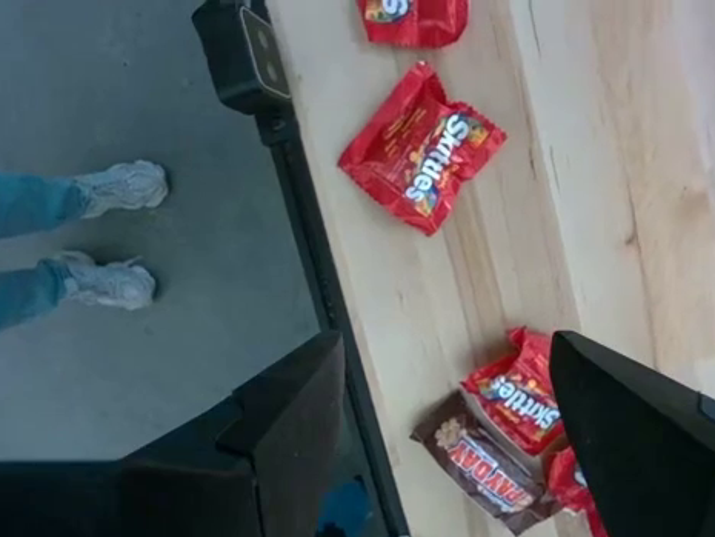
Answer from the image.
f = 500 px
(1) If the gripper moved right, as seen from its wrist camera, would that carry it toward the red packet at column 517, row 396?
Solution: yes
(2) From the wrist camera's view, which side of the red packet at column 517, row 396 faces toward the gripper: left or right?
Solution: left
